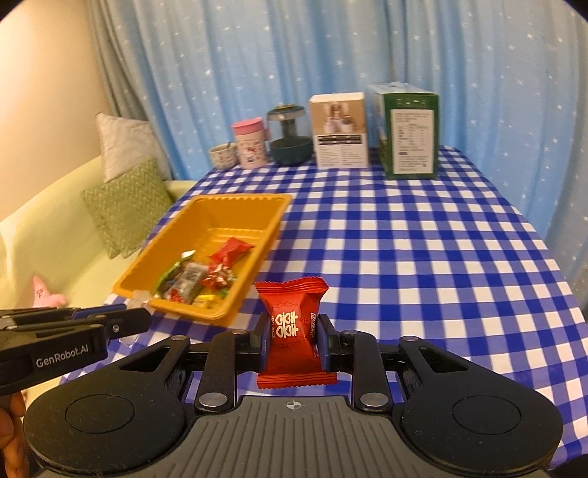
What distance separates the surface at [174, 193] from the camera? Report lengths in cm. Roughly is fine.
It's roughly 134 cm from the lens.
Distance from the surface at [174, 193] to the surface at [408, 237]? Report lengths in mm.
They're about 1256 mm apart.
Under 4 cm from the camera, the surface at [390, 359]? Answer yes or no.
no
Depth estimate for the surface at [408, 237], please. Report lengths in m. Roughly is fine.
Close to 0.44 m.
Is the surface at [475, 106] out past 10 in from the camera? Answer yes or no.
yes
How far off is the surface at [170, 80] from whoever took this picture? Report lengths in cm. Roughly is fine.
That's 106 cm.
